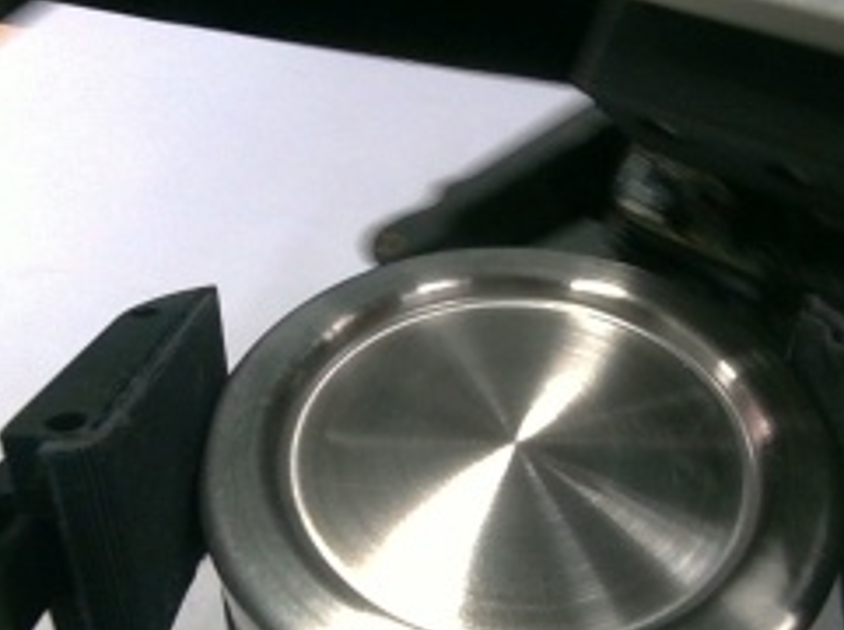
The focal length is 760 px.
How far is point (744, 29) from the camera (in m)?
0.085
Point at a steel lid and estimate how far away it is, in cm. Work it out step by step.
Pixel: (516, 470)
Opposite edges: (208, 532), (828, 532)
Span in the image = 828 − 208 = 620 px
Physical span ≈ 6.6 cm
Depth = focal length × physical span / span in the image = 760 × 6.6 / 620 = 8.1 cm
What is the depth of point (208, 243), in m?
0.350
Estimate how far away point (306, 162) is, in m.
0.393
